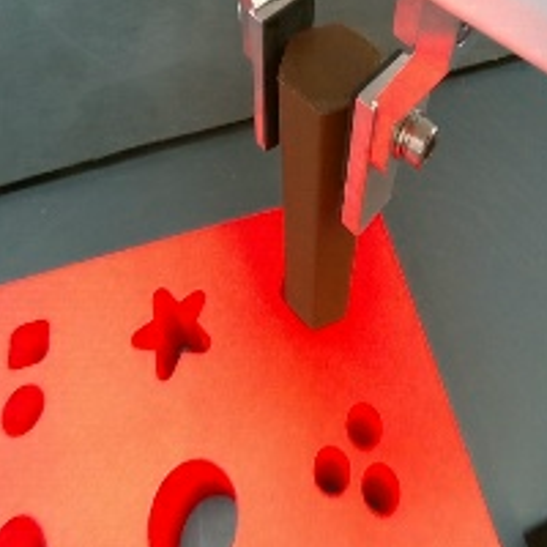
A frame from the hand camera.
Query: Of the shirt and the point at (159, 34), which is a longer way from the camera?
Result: not in view
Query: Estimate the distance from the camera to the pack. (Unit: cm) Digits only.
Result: not in this picture
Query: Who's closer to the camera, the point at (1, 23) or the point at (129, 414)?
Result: point at (129, 414)
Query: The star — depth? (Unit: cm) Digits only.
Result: 22.7
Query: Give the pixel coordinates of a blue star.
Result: blue star not found
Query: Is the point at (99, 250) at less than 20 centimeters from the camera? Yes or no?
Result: no
